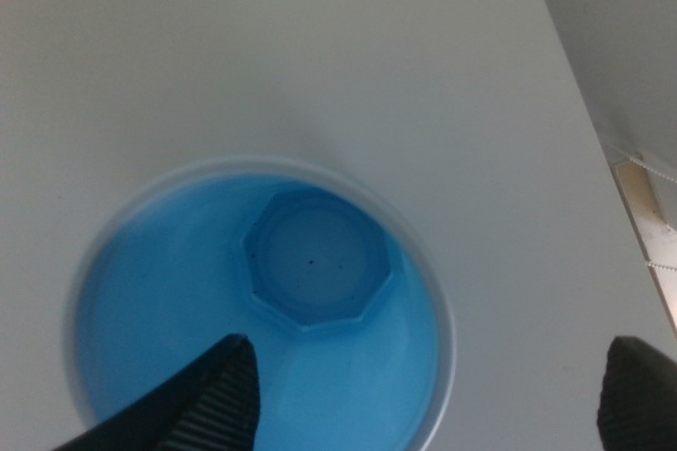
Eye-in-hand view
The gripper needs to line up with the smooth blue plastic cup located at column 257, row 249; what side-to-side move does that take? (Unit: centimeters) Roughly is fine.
left: 5
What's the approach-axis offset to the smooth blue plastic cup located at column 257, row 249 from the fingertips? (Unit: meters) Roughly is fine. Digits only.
0.07
